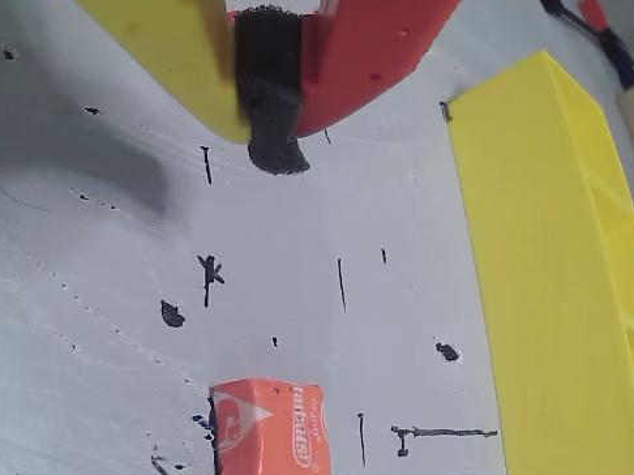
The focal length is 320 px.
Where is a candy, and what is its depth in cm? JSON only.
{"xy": [269, 435], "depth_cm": 13.2}
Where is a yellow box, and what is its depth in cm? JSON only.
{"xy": [555, 307], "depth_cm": 25.0}
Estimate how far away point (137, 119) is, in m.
0.15
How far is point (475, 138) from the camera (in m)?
0.29
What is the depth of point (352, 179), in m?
0.22
